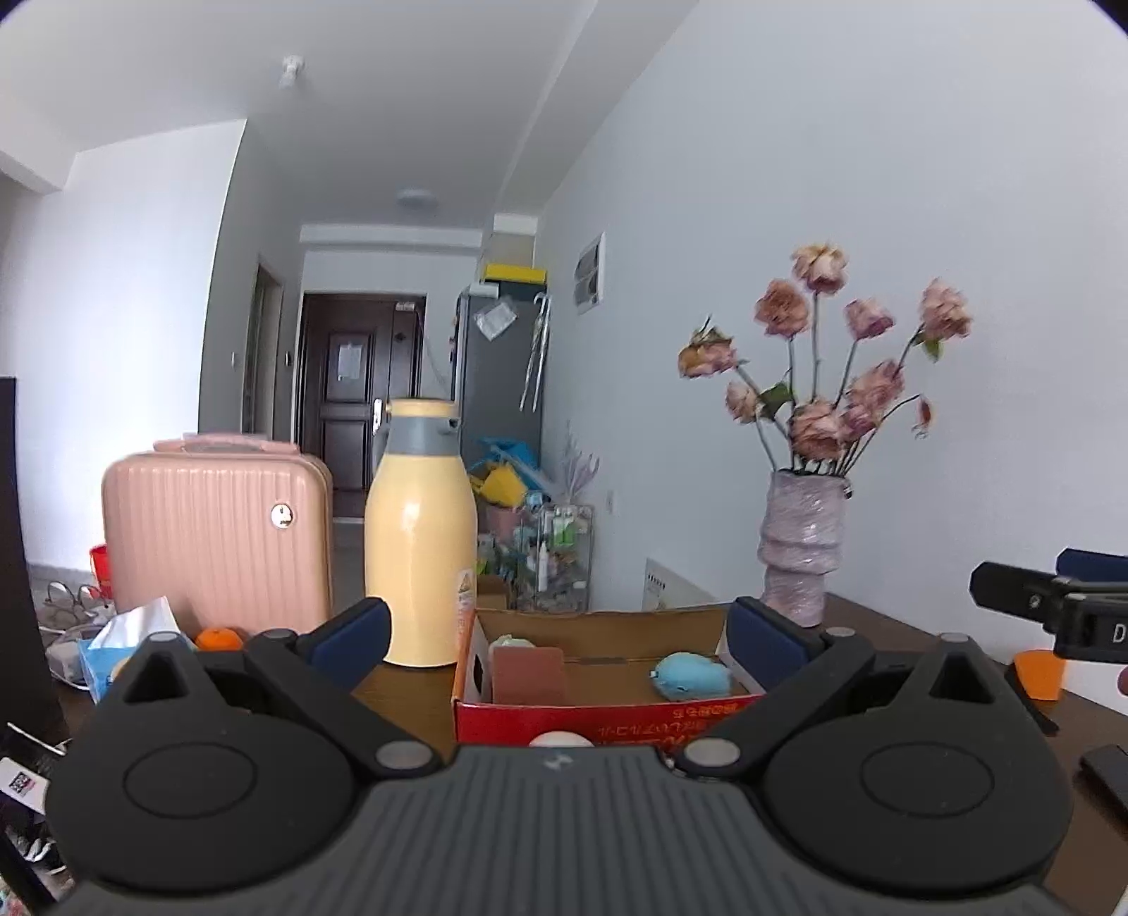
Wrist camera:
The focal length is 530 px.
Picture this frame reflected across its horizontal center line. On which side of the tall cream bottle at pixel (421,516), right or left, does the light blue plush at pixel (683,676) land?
right
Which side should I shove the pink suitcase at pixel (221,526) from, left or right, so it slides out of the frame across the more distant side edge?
left
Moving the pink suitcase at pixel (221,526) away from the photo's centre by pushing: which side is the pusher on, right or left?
right
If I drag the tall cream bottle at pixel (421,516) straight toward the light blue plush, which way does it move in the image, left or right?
right
